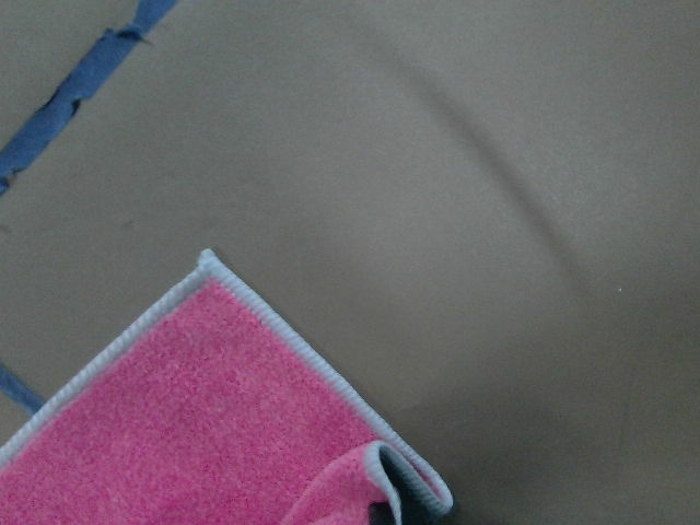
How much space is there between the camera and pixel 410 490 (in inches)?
7.93

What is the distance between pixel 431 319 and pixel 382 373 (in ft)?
0.09

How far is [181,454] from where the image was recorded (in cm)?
20.0

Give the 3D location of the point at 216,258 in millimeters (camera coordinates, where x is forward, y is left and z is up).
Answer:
(186, 50, 1)

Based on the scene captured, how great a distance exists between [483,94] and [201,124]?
0.10m

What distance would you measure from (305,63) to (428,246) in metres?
0.08

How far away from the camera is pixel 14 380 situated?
0.635 ft

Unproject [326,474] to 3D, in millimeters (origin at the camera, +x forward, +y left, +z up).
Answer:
(195, 10, -82)

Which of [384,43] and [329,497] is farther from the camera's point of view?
[329,497]

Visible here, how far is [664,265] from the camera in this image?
188 millimetres

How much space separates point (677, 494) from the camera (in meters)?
0.21

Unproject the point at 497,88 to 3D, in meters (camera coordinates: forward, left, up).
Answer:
(0.175, -0.050, 0.060)

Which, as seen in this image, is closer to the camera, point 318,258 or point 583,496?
point 318,258

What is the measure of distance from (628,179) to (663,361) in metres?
0.07

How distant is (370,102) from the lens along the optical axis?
0.17 metres

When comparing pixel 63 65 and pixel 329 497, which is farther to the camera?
pixel 329 497

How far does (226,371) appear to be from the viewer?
0.19 meters

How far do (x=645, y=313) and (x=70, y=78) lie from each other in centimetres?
22.4

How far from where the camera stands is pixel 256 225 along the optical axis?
18.4cm

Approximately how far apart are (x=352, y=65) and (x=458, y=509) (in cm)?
17.9

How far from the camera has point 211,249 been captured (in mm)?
185
